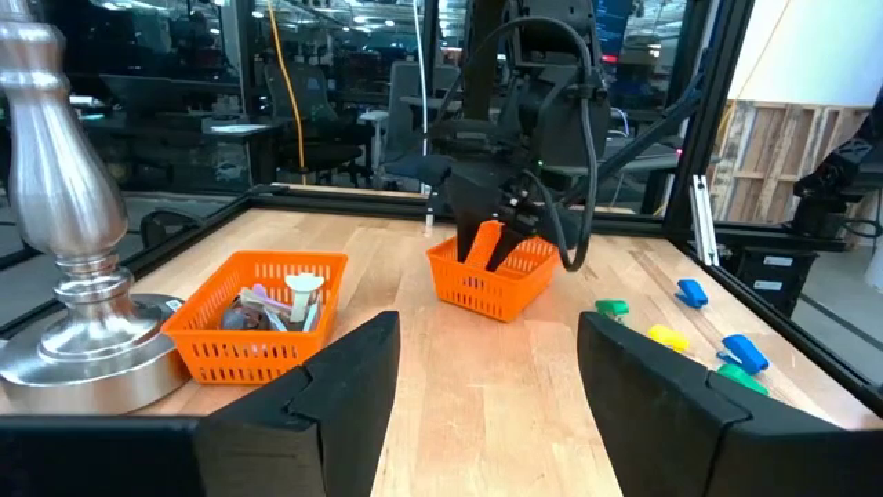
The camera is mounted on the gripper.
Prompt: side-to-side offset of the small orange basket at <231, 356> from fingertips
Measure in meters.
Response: Maybe 0.171 meters left.

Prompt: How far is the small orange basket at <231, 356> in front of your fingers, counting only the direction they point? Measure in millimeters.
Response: That'd be 188 millimeters.

